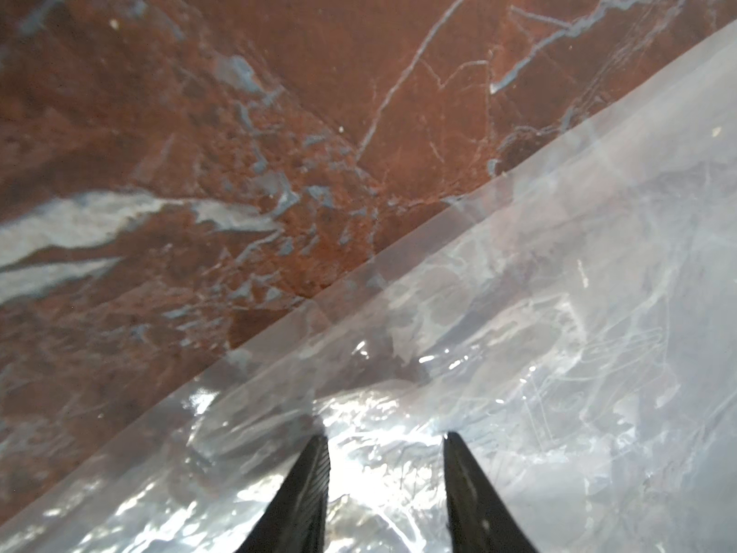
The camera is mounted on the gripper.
[INFO] the spot at pixel [692, 254] depth (from camera) (cm): 12.5
[INFO] distance from the spot at pixel [621, 523] to the spot at pixel [631, 182] (cm): 14.9
[INFO] the spot at pixel [631, 182] camera distance (cm): 11.1
[INFO] range to the spot at pixel [621, 523] (cm): 14.2
[INFO] true distance the spot at pixel [26, 264] to the spot at pixel [223, 460] (cm): 6.5
[INFO] the spot at pixel [223, 460] camera range (cm): 9.2
[INFO] the spot at pixel [157, 78] distance from lens (cm): 7.4
